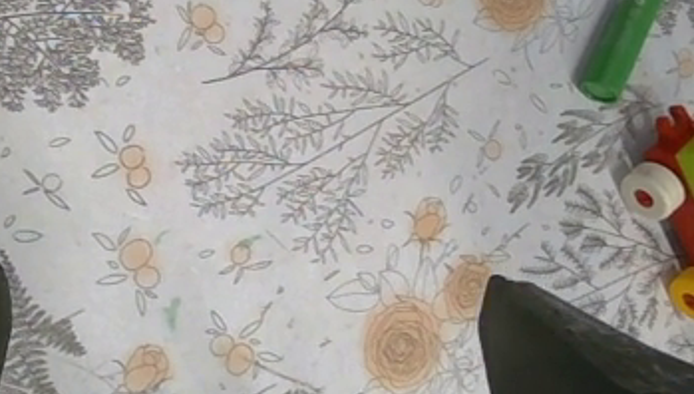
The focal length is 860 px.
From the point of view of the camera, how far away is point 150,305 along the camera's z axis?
0.32m

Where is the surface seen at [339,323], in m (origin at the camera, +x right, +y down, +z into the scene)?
(-0.004, 0.053, 0.364)

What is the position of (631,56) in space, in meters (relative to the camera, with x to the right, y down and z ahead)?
(0.134, -0.067, 0.421)

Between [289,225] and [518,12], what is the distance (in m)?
0.15

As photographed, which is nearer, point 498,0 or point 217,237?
point 217,237

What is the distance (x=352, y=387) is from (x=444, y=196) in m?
0.09

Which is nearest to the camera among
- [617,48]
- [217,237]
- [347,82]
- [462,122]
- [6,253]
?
[6,253]

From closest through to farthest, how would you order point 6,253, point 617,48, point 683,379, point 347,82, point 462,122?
point 683,379 → point 6,253 → point 347,82 → point 462,122 → point 617,48

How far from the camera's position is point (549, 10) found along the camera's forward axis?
416 mm

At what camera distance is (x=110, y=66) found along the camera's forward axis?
0.31 metres

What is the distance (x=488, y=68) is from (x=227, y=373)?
180mm

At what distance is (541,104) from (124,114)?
20.3 centimetres

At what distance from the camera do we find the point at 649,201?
434mm

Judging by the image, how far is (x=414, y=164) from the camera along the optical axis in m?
0.38

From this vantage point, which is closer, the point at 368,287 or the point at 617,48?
the point at 368,287

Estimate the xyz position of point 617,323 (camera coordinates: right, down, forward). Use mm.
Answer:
(135, 64, 447)

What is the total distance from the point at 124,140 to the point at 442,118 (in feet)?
0.48

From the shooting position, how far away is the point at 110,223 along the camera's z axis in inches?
12.31

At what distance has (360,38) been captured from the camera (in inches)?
14.36

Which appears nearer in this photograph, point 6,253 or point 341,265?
point 6,253

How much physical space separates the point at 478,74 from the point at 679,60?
5.12 inches

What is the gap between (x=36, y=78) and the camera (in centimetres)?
29.7

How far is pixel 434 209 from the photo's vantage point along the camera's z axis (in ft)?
1.27
